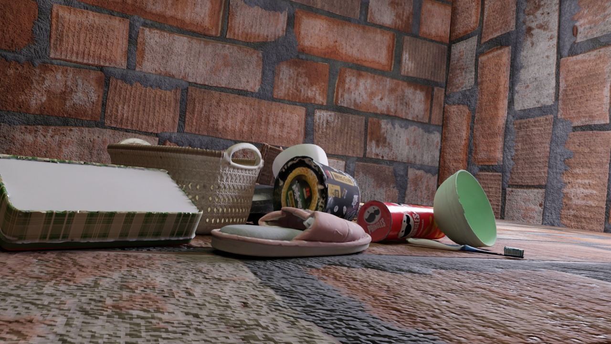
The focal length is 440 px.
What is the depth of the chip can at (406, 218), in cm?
83.7
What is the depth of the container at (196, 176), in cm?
72.3
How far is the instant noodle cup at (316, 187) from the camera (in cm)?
78.5
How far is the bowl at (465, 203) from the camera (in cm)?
83.8
